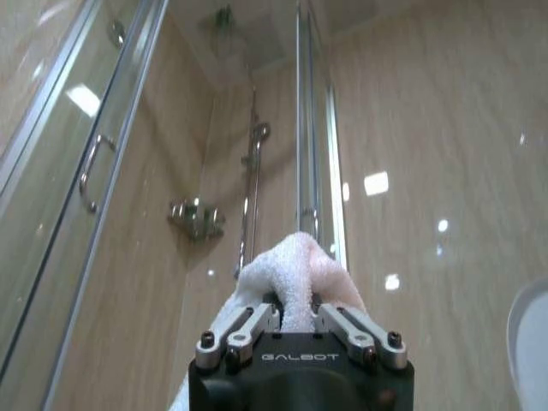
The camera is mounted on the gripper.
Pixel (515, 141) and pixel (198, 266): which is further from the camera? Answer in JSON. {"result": "pixel (198, 266)"}
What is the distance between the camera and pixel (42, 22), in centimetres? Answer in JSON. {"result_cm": 102.5}
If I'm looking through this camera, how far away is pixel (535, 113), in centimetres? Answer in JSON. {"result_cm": 114.6}
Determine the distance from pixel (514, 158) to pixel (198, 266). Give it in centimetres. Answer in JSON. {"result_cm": 149.3}
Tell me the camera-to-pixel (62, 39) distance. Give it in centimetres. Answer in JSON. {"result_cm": 106.7}
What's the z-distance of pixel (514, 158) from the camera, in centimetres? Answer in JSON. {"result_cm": 111.2}
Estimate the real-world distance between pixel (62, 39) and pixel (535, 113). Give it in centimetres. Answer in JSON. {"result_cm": 190.6}
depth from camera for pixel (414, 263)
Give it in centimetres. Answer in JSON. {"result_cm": 110.7}
